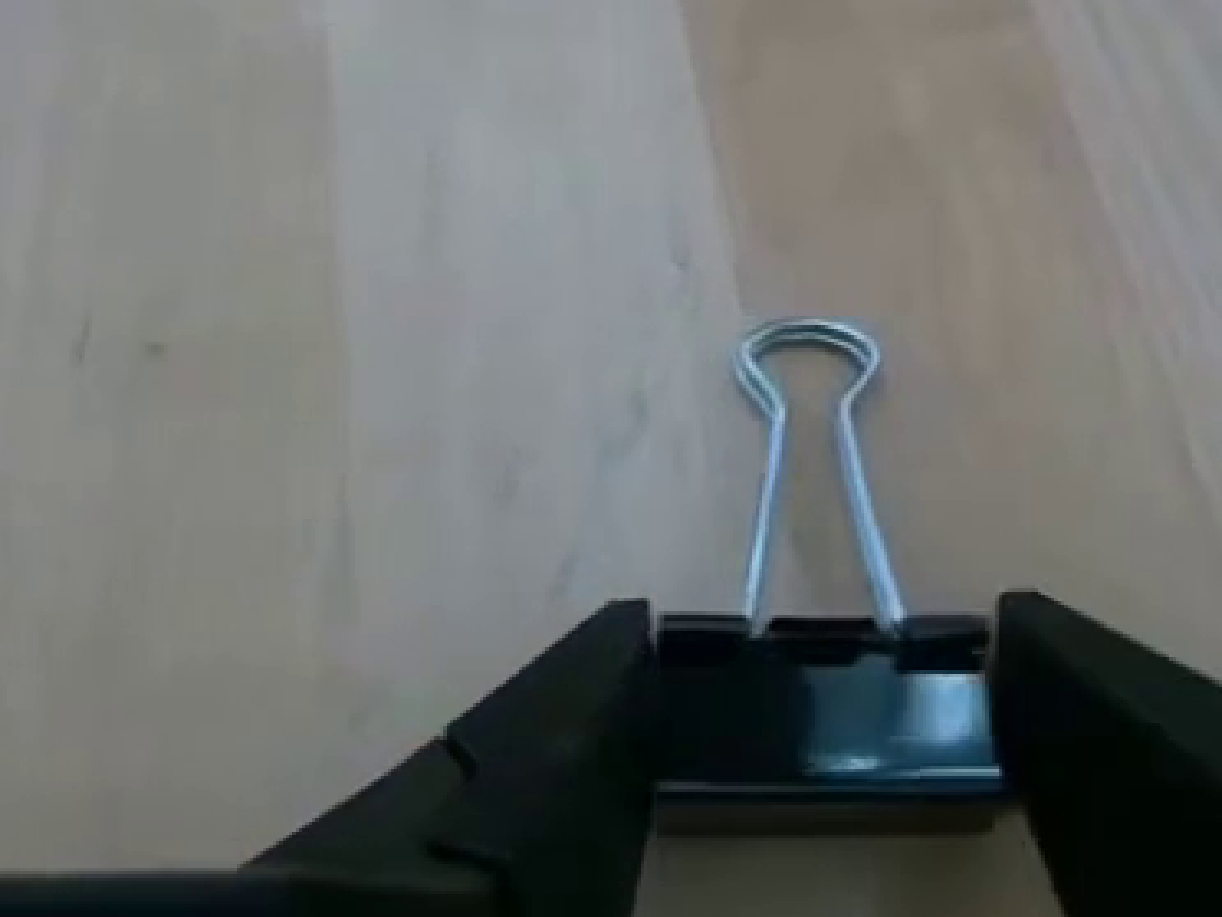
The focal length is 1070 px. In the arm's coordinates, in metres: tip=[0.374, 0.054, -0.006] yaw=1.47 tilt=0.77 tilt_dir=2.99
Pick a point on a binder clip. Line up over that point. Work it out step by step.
Binder clip: at (826, 705)
Where the gripper would land: (816, 629)
Gap right in the image ≈ 0.000 m
Gap up in the image ≈ -0.009 m
Image right, in the arm's axes = (cos(yaw), sin(yaw)) = (cos(1.47), sin(1.47)) = (0.101, 0.995)
Image up, in the arm's axes = (-sin(yaw), cos(yaw)) = (-0.995, 0.101)
Move = gap right × image right + gap up × image up = 0.000 × (0.101, 0.995) + (-0.009) × (-0.995, 0.101) = (0.009, -0.001) m
Goal = tip + move = (0.374, 0.054) + (0.009, -0.001) = (0.383, 0.053) m
Length of the move = √(0.009² + (-0.001)²) = 0.009 m
Lined up to begin with (within 0.02 m)? 0.009 < 0.02, so yes
